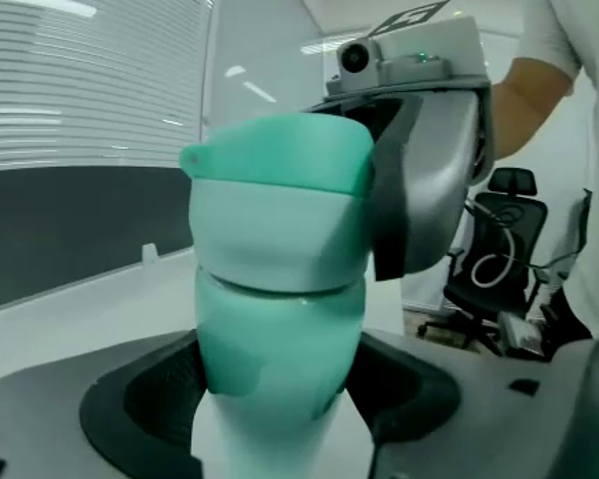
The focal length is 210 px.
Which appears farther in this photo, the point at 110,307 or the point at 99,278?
the point at 99,278

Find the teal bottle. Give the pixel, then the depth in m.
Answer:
(284, 350), 0.054 m

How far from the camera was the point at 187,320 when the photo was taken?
0.297 m

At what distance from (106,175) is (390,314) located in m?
0.649

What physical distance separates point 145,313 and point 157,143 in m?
0.440

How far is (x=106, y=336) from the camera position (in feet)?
0.703

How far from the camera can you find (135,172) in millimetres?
397

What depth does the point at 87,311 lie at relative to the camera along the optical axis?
24.5 centimetres

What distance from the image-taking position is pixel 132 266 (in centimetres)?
42.7

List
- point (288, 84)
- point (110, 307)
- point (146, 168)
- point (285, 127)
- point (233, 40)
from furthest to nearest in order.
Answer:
point (288, 84), point (233, 40), point (146, 168), point (110, 307), point (285, 127)

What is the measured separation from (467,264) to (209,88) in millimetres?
1889

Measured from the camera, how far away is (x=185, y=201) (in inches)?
21.72

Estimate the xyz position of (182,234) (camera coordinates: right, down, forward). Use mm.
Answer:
(-348, -13, 562)

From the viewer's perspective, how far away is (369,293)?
17.05 inches

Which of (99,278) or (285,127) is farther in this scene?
(99,278)

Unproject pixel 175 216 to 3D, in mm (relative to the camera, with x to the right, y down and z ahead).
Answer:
(-353, -64, 530)

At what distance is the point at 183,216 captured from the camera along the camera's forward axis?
0.558 m

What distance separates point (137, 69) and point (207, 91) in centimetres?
25.0
